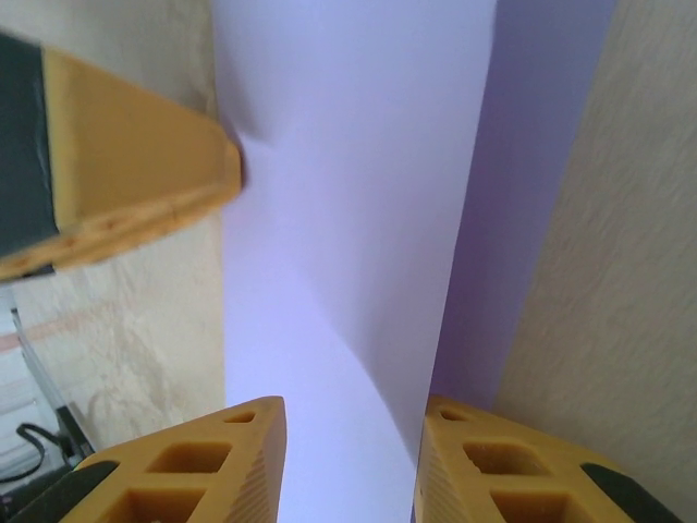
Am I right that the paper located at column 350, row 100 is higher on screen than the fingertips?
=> Yes.
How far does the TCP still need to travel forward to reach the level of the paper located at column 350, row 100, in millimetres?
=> About 32 millimetres.
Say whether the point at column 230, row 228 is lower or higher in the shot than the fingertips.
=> Higher.
